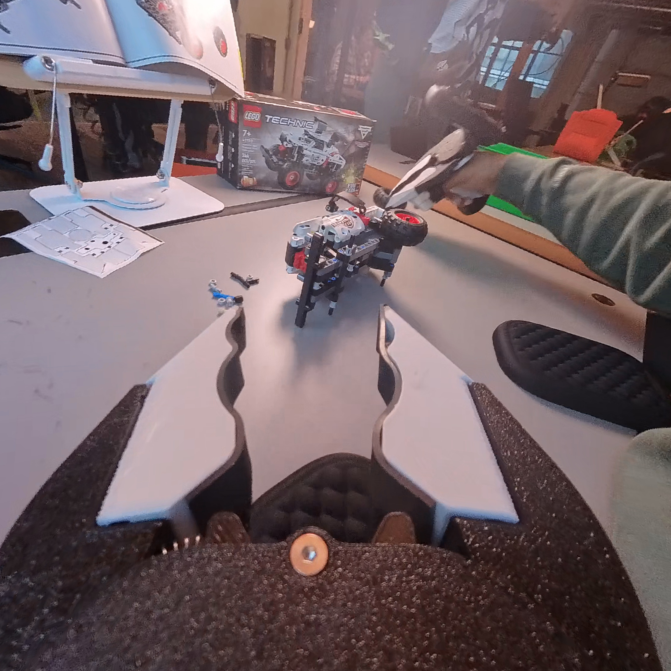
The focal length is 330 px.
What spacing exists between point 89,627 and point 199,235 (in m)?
0.481

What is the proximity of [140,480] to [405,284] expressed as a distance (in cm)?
45.2

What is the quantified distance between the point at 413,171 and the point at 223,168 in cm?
36.1

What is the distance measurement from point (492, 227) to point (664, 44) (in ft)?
19.594

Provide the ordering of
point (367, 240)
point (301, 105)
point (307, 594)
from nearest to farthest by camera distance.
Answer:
point (307, 594), point (367, 240), point (301, 105)

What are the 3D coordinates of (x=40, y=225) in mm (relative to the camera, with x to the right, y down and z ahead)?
(-343, -129, 373)

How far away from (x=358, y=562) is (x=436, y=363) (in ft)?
0.211

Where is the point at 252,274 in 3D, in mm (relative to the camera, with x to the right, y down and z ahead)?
(-104, -77, 415)

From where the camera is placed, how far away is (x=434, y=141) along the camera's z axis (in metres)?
1.001

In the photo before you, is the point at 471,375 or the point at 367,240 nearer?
the point at 471,375

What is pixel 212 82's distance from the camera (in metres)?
0.448

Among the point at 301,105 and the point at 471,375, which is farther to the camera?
the point at 301,105

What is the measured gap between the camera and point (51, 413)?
0.721 ft

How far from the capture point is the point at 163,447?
0.234 ft

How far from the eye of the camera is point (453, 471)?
70 millimetres

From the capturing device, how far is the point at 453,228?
0.713 m

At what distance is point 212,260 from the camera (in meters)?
0.417

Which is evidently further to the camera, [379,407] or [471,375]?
[471,375]

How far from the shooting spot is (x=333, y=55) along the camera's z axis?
728 mm

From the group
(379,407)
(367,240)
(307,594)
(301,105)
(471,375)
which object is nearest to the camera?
(307,594)

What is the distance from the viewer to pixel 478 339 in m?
0.410

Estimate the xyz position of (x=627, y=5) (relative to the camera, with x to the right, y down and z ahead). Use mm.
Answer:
(3577, -4038, 4388)

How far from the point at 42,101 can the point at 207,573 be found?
252.3 centimetres
